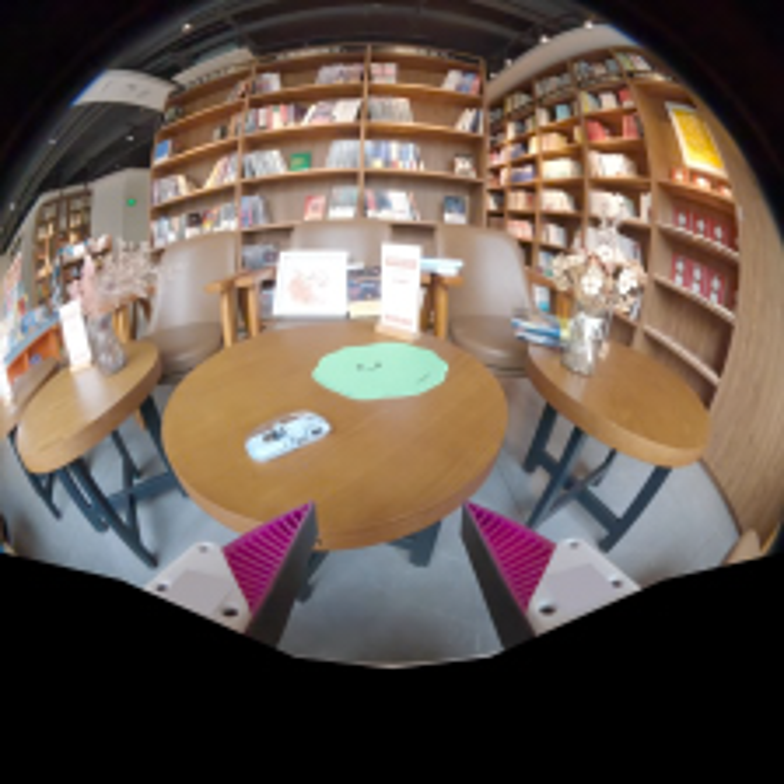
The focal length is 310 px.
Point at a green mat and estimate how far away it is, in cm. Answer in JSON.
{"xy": [379, 369], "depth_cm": 57.0}
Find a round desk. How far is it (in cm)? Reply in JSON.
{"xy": [386, 474], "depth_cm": 34.6}
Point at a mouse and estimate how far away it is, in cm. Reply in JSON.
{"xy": [288, 439], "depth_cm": 36.5}
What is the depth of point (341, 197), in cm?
178.5
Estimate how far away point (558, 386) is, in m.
0.549
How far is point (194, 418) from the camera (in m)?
0.409
